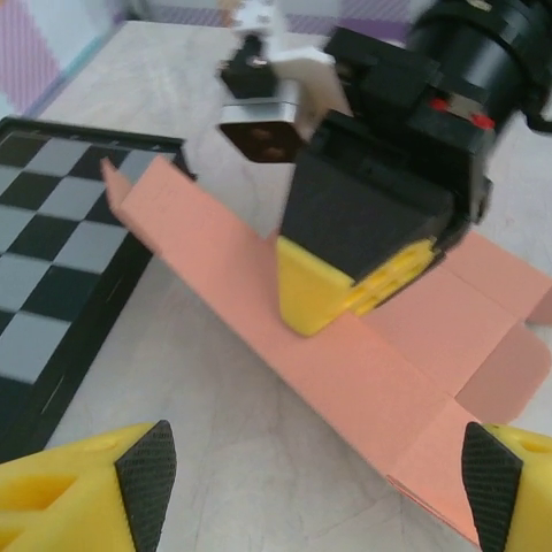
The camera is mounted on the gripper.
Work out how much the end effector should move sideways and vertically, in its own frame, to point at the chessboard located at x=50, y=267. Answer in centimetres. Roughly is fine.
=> Shift 18cm left and 6cm down.
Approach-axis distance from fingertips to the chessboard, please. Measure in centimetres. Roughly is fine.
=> 21cm from the fingertips.
